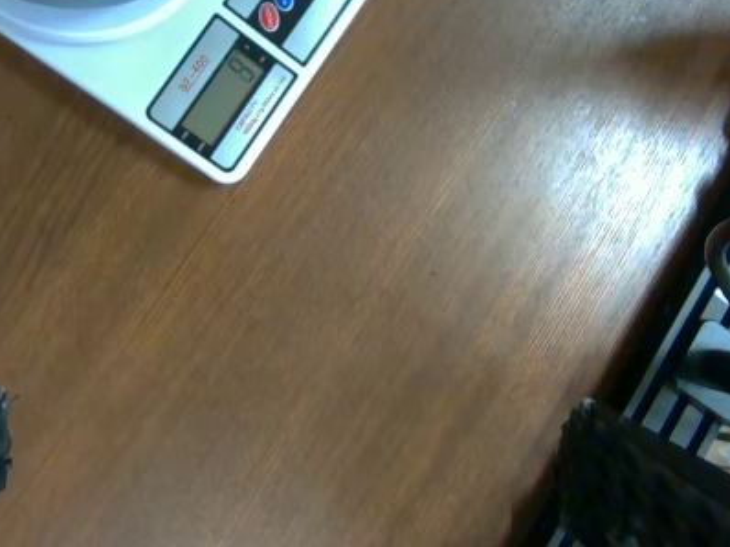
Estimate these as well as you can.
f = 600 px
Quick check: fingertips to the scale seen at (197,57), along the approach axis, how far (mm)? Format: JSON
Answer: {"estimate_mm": 253}
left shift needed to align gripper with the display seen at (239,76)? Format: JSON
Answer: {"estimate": true}
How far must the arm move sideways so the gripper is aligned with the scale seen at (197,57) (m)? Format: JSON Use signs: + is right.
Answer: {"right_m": -0.05}
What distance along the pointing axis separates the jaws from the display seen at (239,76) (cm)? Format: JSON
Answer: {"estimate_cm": 25}
